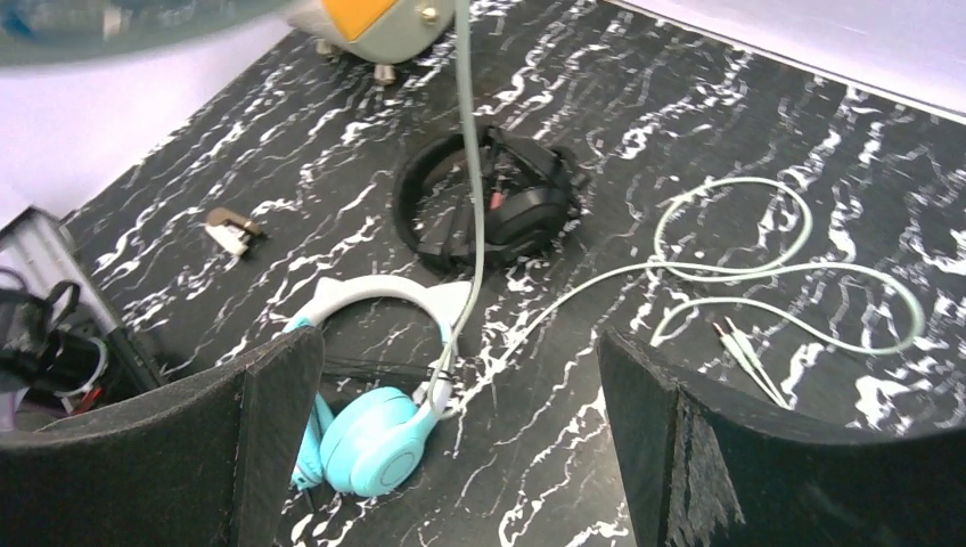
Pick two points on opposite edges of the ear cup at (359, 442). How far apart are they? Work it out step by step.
True size ≈ 8.6 cm
Opposite edges: (334, 488), (389, 388)
Size in the image = √((389 - 334)² + (488 - 388)²) = 114 px
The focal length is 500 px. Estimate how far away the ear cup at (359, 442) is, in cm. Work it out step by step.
Distance from the camera = focal length × true size / size in the image = 500 × 8.6 / 114 = 37.7 cm
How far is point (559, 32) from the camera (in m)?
0.636
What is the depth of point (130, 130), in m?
0.723
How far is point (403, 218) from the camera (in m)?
0.529
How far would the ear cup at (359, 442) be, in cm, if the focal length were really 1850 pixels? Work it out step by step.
Distance from the camera = focal length × true size / size in the image = 1850 × 8.6 / 114 = 139.6 cm
